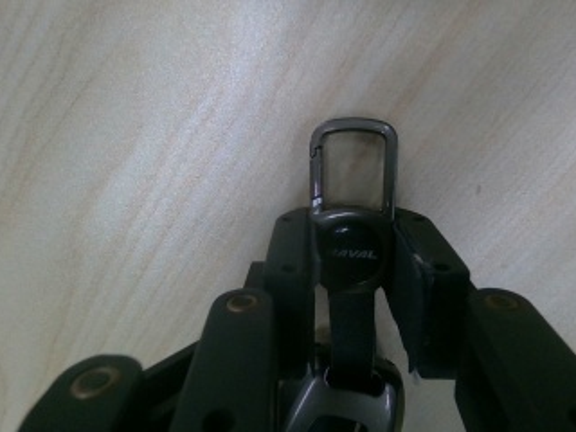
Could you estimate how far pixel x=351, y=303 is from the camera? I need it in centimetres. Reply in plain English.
The distance between the lens and pixel x=351, y=303 is 8.3 centimetres.

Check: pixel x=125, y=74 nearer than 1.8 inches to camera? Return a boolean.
false

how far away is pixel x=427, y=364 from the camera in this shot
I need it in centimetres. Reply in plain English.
The camera sees pixel x=427, y=364 at a depth of 7.4 centimetres.

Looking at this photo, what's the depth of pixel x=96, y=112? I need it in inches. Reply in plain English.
Pixel x=96, y=112 is at a depth of 3.9 inches.

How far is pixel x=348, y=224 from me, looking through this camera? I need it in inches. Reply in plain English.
Measured from the camera, pixel x=348, y=224 is 3.1 inches away.

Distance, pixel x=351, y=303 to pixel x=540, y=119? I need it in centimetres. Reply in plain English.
In the real scene, pixel x=351, y=303 and pixel x=540, y=119 are separated by 6.7 centimetres, point to point.

